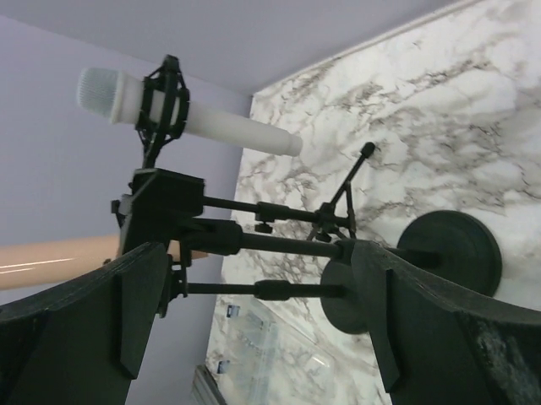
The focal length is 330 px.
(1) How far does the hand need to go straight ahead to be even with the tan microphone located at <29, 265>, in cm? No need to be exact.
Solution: 5 cm
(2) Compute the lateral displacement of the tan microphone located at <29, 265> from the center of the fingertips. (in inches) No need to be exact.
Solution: left 7 in
